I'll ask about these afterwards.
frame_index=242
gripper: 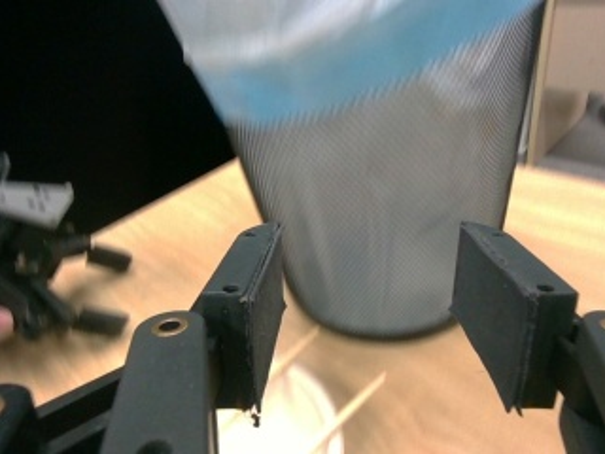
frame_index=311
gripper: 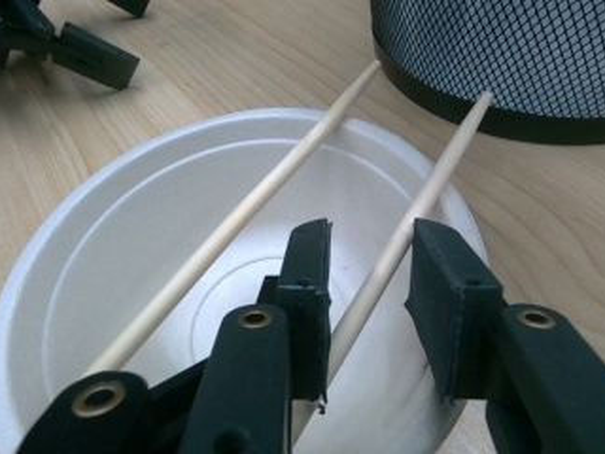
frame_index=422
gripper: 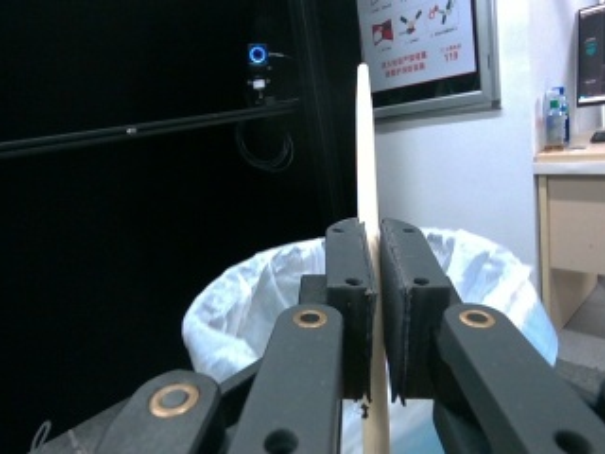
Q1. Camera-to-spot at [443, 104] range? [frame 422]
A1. 1.514 m

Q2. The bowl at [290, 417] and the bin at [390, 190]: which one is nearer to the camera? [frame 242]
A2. The bin

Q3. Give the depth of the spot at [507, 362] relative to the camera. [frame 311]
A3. 0.064 m

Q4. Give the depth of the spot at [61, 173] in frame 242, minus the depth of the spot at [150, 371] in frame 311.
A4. 1.161 m

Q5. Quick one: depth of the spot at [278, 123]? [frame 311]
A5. 0.151 m

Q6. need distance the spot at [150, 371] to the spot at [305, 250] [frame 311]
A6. 0.078 m

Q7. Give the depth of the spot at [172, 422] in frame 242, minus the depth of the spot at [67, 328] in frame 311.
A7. -0.082 m

